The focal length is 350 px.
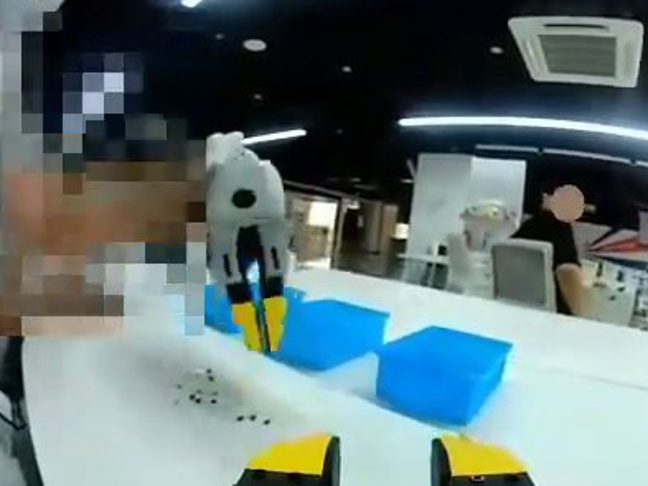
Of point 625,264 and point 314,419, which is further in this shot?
point 625,264

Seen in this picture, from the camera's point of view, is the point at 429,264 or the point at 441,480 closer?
the point at 441,480

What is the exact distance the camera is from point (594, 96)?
2276 mm

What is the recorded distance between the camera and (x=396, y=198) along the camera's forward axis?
4.712 metres

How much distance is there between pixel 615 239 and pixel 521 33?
3.699 metres

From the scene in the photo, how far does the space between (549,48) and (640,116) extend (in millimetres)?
1523

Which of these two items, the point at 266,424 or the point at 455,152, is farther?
the point at 455,152

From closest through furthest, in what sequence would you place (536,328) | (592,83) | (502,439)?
(502,439), (536,328), (592,83)

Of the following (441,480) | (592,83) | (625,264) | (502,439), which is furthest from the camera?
(625,264)

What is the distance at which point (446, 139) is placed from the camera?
471.5cm

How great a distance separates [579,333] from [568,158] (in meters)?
4.863

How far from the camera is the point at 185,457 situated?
0.210 meters

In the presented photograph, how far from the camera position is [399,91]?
349.3 cm

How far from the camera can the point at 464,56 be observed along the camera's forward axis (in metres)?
2.500

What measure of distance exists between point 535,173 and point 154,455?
5.455 metres

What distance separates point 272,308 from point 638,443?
0.397 metres

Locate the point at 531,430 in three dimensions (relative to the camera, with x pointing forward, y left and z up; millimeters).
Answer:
(261, -200, -186)

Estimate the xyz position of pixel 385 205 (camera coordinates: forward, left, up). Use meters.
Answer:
(4.718, -0.830, 0.528)

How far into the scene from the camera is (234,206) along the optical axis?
31.0cm

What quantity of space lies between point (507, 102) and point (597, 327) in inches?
122.70

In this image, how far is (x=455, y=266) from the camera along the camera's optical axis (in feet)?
8.033

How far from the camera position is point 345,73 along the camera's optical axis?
3332 millimetres

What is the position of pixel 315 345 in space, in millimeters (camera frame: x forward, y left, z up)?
(407, 12, -122)
